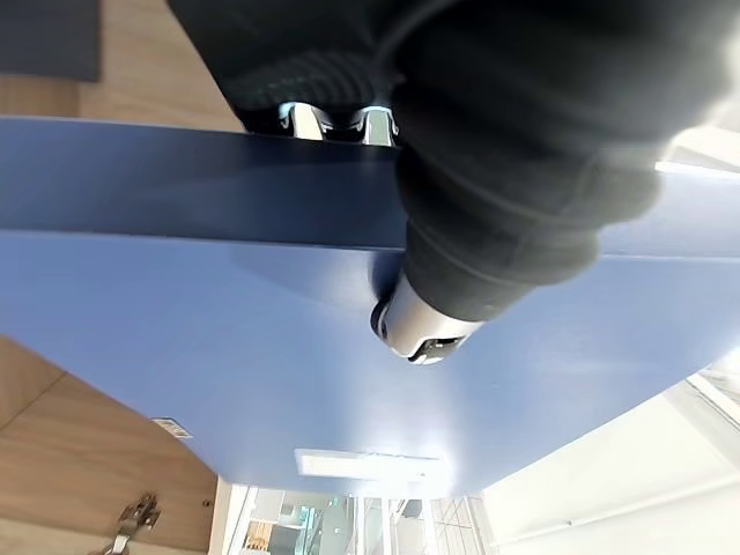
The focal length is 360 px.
When the spot at pixel (467, 198) and the spot at pixel (313, 258) are compared by camera distance, the farther is the spot at pixel (313, 258).
The distance from the camera to the spot at pixel (333, 65) is 66 mm.
Of the spot at pixel (591, 369) and the spot at pixel (118, 242), the more remote from the camera is the spot at pixel (591, 369).
The distance from the camera to the spot at pixel (150, 294) is 110 mm.
Between the spot at pixel (118, 242) and the spot at pixel (150, 294), the distance is 22 mm.
The distance between the lens and the spot at pixel (223, 215) is 98 mm.
The estimated distance from the spot at pixel (333, 65) to the spot at pixel (313, 258) is 49 mm.
